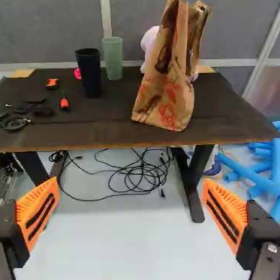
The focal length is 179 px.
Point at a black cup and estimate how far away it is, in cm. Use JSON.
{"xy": [88, 71], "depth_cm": 66.1}
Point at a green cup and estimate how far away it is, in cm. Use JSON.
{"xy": [112, 58], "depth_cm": 77.7}
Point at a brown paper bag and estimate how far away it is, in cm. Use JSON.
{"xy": [165, 98], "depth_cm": 55.3}
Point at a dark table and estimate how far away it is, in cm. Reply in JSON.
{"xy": [86, 127], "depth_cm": 60.4}
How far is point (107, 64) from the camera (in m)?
0.813
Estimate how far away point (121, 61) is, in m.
0.812
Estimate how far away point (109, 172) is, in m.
1.283
